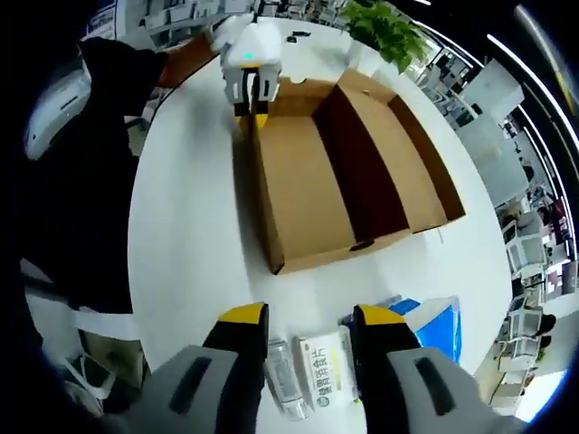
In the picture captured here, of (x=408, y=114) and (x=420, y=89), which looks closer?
(x=408, y=114)

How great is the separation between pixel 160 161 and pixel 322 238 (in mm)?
297

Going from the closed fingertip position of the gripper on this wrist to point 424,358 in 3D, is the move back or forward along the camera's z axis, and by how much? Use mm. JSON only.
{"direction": "back", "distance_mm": 80}

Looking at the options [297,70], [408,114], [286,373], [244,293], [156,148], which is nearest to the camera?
[286,373]

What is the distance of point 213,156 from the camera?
0.272 metres

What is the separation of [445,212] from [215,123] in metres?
0.453

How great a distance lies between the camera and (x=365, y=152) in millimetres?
266

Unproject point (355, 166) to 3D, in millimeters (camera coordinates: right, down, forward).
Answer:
(83, -86, 288)

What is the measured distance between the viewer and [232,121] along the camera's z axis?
12.14 inches

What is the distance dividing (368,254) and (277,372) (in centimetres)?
21.4

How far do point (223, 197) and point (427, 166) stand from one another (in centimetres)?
36.0

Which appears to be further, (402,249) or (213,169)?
(402,249)

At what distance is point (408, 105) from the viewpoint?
1.872 feet

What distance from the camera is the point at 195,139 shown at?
27.4 centimetres

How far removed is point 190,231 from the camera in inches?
8.81

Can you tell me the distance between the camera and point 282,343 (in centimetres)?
19.7

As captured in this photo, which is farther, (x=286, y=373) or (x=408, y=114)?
(x=408, y=114)

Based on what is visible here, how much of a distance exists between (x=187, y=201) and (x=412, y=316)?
1.077 ft

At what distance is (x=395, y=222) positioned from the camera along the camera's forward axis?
0.739 feet

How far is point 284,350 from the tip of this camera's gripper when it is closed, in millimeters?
124

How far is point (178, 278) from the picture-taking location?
0.198m

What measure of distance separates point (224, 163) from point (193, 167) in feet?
0.174

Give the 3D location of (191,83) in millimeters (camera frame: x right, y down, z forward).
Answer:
(-286, -349, 327)

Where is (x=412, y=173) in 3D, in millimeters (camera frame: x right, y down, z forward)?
(175, -76, 265)

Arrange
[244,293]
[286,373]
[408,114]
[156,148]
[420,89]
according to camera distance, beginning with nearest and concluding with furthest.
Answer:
[286,373]
[244,293]
[156,148]
[408,114]
[420,89]

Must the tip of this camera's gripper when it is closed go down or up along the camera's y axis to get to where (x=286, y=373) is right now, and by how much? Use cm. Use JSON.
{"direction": "down", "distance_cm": 12.2}

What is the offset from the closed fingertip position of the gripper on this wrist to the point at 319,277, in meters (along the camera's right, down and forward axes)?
(0.010, 0.021, 0.123)
